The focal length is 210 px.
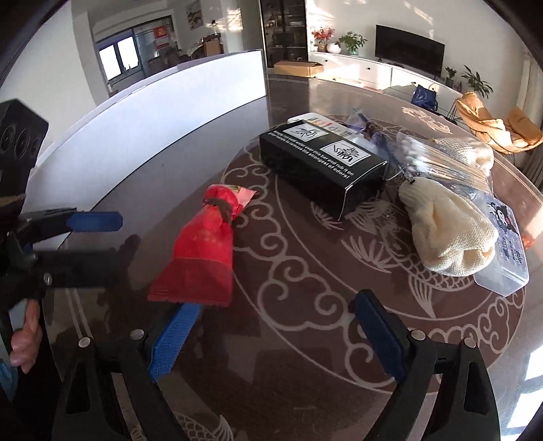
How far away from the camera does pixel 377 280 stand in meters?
0.125

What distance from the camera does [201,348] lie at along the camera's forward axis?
0.108 metres

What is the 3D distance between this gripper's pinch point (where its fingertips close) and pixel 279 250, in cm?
2.9

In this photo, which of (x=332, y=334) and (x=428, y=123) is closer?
(x=332, y=334)

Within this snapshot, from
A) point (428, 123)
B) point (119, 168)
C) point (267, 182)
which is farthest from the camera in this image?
point (428, 123)

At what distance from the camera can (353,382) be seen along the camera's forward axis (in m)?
0.089

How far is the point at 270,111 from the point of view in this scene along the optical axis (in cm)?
29.8

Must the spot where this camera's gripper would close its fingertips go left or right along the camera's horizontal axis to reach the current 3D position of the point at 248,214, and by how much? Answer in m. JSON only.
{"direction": "left", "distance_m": 0.022}

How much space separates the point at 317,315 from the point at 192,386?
8.9 cm

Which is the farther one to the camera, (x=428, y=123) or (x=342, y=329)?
(x=428, y=123)

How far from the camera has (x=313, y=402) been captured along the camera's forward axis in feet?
0.279

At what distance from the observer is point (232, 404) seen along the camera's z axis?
0.087 meters

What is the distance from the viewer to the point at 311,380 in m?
0.093

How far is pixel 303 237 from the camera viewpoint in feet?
0.492

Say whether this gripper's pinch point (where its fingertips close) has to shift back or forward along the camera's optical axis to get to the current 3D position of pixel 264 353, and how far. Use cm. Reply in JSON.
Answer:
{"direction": "back", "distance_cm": 2.4}

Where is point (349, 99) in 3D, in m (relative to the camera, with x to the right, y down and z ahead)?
(0.145, -0.262, 0.331)

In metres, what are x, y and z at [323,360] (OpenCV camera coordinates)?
(0.027, 0.071, 0.100)

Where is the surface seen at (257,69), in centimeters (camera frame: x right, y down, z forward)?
(-3.3, -30.3, 30.0)

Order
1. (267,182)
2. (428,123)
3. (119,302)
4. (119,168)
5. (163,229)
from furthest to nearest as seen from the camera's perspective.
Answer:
1. (428,123)
2. (119,168)
3. (267,182)
4. (163,229)
5. (119,302)

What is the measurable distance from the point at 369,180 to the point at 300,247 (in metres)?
0.072

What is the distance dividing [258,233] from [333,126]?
16.3cm

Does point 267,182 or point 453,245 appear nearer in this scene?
point 453,245

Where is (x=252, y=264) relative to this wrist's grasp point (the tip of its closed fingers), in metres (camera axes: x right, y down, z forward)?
(-0.016, -0.015, 0.011)

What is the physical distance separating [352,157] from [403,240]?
75mm

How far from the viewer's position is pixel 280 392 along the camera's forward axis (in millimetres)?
90

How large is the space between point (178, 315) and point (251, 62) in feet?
1.295

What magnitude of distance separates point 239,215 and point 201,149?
13.8cm
